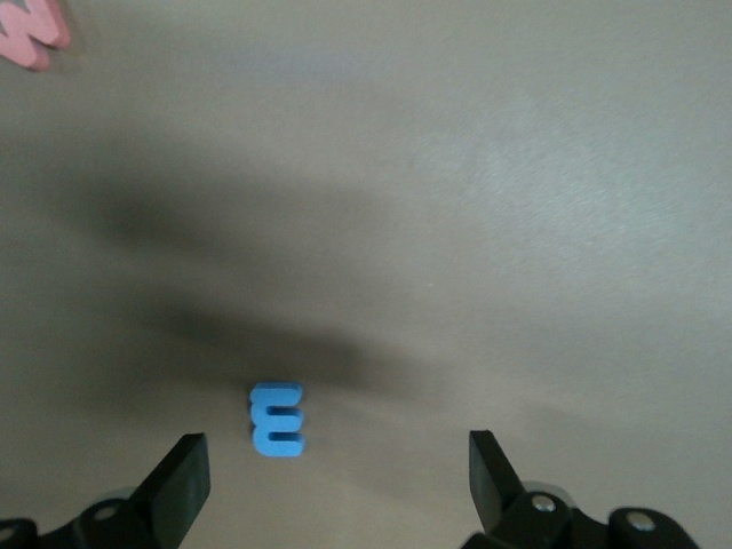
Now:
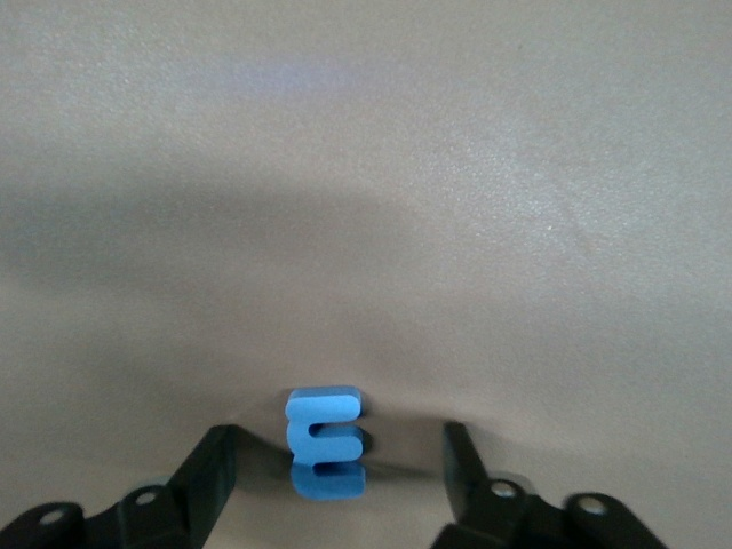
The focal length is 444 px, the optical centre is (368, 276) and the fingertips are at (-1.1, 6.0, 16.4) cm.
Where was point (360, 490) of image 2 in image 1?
[299, 451]
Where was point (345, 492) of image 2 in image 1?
[289, 452]
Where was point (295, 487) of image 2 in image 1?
[256, 447]
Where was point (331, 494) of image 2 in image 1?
[279, 453]
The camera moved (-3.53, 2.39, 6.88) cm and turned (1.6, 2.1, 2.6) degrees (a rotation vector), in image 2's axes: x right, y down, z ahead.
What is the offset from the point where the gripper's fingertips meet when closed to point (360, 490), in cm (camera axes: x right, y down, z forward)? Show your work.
Same point in image 1: (299, 451)
Lens distortion: small
Without the rotation = (299, 451) rotated by (-1.6, -2.1, -2.6) degrees = (290, 470)
Parallax in x = 290 - 360 = -70 px
Pixels from centre = 290 - 368 = -78 px
Depth = (focal length * move right - pixels from centre * move ahead) / parallax = (444 * (-3.53) - (-78) * 6.88) / (-70) = (-1567.32 - (-536.64)) / (-70) = -1030.68 / (-70) = 14.7 cm
Right of the camera = (x - centre x) * depth / focal length = (360 - 368) * 14.7 / 444 = -0.3 cm
Down from the camera = (y - centre y) * depth / focal length = (490 - 276) * 14.7 / 444 = 7.1 cm
Offset = (right, down, depth) - fingertips = (-0.3, 7.1, 14.7) - (-1.1, 6.0, 16.4) = (0.8, 1.1, -1.7) cm
Between the fingers? yes
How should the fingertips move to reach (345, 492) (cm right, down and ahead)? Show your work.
Same point in image 1: (289, 452)
Lens distortion: small
Without the rotation = (289, 452) rotated by (-1.6, -2.1, -2.6) degrees = (280, 472)
Parallax in x = 280 - 345 = -65 px
Pixels from centre = 280 - 368 = -88 px
Depth = (focal length * move right - pixels from centre * move ahead) / parallax = (444 * (-3.53) - (-88) * 6.88) / (-65) = (-1567.32 - (-605.44)) / (-65) = -961.88 / (-65) = 14.8 cm
Right of the camera = (x - centre x) * depth / focal length = (345 - 368) * 14.8 / 444 = -0.8 cm
Down from the camera = (y - centre y) * depth / focal length = (492 - 276) * 14.8 / 444 = 7.2 cm
Offset = (right, down, depth) - fingertips = (-0.8, 7.2, 14.8) - (-1.1, 6.0, 16.4) = (0.3, 1.2, -1.6) cm
Between the fingers? maybe
